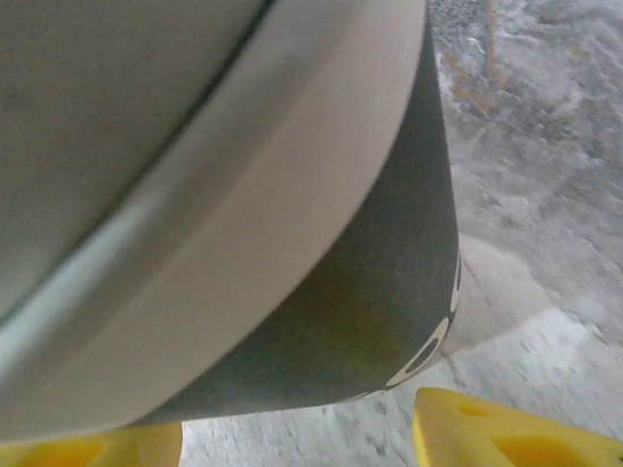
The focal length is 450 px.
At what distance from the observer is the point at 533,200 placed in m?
0.12

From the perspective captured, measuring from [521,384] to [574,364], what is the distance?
0.01 meters

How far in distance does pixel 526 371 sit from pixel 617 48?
9.3 cm

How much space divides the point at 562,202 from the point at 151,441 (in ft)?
0.37

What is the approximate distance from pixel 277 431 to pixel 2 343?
104mm

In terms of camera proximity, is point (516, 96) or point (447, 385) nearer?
point (447, 385)

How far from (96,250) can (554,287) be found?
10.9cm

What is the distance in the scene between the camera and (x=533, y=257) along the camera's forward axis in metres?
0.12

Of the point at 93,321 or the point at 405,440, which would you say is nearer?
the point at 93,321

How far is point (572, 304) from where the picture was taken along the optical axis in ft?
0.35

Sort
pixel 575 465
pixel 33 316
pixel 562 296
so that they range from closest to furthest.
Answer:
1. pixel 33 316
2. pixel 575 465
3. pixel 562 296

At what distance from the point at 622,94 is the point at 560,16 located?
34 millimetres

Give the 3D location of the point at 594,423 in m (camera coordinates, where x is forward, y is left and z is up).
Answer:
(0.098, -0.061, -0.041)

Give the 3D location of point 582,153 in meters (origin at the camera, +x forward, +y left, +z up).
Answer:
(0.121, -0.072, 0.021)

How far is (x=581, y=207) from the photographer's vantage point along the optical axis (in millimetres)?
116

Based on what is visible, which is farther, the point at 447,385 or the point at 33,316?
the point at 447,385

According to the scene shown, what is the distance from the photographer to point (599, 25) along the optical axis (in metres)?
0.13

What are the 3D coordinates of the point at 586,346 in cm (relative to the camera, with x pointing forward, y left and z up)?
(10.4, -6.3, -2.6)

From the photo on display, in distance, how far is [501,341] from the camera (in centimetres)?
11.2

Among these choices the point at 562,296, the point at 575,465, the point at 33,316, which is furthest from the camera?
the point at 562,296

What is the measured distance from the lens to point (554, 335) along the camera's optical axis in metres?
0.11

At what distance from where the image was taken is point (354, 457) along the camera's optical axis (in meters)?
0.12

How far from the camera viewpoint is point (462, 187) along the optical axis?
0.430 ft
